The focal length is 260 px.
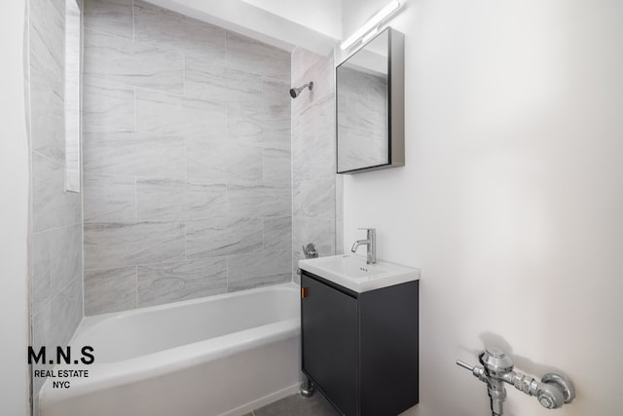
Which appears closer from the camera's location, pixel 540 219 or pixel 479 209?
pixel 540 219

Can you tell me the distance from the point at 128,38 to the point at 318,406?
103 inches

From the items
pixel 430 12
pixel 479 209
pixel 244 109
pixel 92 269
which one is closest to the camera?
pixel 479 209

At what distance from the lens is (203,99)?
6.52ft

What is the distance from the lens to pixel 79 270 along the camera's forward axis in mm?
1600

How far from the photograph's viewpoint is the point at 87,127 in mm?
1644

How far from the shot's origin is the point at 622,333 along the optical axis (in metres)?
0.69

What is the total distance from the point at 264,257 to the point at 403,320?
1.37 m

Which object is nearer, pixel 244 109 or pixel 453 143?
pixel 453 143

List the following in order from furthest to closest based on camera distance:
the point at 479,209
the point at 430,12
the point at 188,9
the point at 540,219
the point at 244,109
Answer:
the point at 244,109 > the point at 188,9 > the point at 430,12 > the point at 479,209 > the point at 540,219

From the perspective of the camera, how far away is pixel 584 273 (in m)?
0.75

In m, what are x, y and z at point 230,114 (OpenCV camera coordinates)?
(-0.65, -0.75, 2.09)

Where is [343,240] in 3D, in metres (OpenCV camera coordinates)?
(0.21, 0.21, 1.75)

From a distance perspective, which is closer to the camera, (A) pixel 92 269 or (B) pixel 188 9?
(B) pixel 188 9

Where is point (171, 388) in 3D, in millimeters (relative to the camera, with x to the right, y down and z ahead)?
(-658, 848, 1229)

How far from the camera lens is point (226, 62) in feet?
6.76

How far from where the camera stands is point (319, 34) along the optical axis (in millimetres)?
1620

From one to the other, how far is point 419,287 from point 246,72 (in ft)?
6.68

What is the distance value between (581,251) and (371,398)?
923mm

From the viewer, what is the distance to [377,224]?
1472mm

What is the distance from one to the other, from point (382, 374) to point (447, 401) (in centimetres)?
29

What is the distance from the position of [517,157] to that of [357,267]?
858 millimetres

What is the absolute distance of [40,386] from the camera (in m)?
1.04
